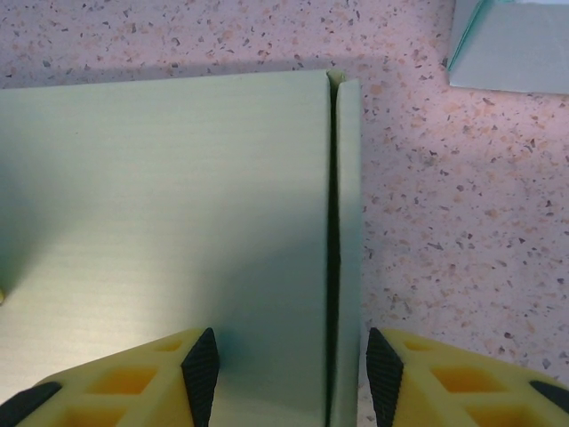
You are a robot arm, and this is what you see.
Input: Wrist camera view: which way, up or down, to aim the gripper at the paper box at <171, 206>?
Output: Up
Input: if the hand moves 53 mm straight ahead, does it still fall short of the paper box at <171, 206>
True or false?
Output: False
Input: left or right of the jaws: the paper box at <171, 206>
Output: Left
